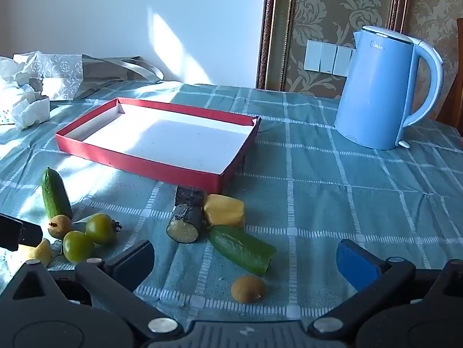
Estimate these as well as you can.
Q1. With a depth crop keeping only points closer than some threshold, which of the whole large cucumber seen at (57, 203) or the blue kettle seen at (375, 106) could be kept while the other is removed?
(A) the whole large cucumber (B) the blue kettle
A1. (A)

Q2. In a Cartesian frame with y pointing up over the image, would subtracting the y of the blue kettle seen at (375, 106) from the y of the small brown fruit seen at (247, 288) give a negative or positive number?
(A) negative (B) positive
A2. (A)

Q3. To crop this photo so the small brown fruit seen at (247, 288) stays in but the whole large cucumber seen at (57, 203) is cut off, which side should I trim from, right or left?
(A) right (B) left
A3. (B)

Q4. In a mirrored copy of this image, which would be further right, the whole large cucumber seen at (57, 203) or the blue kettle seen at (375, 106)?
(A) the blue kettle (B) the whole large cucumber
A4. (B)

Q5. If a robot planned a grasp for the blue kettle seen at (375, 106) assuming it was the size of the whole large cucumber seen at (57, 203), would it overestimate or underestimate the object's width?
(A) underestimate (B) overestimate
A5. (A)

